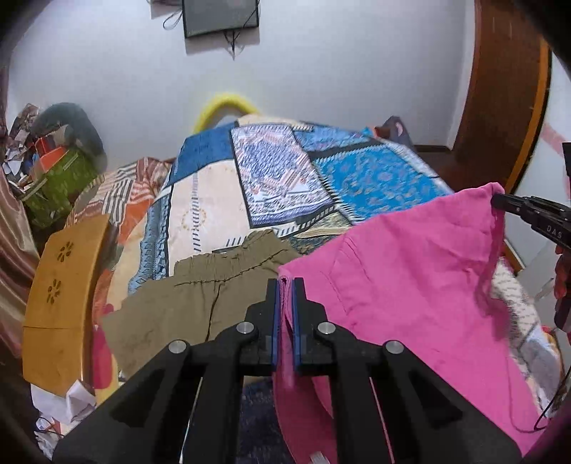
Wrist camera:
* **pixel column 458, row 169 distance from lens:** 1.6m
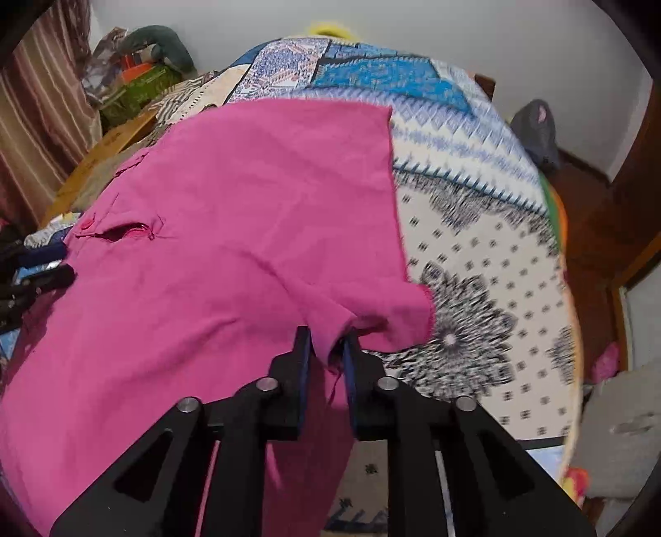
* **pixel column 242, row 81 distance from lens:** 0.4m
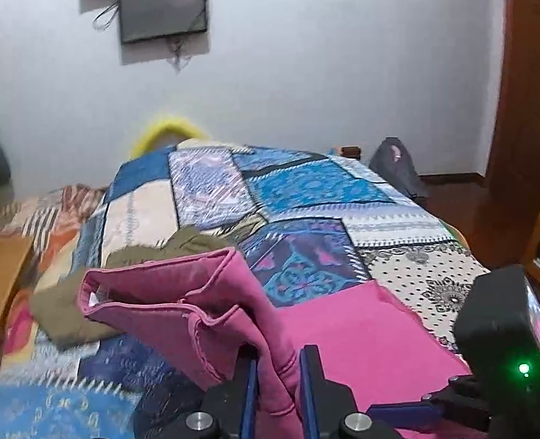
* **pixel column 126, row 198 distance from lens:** 0.8m
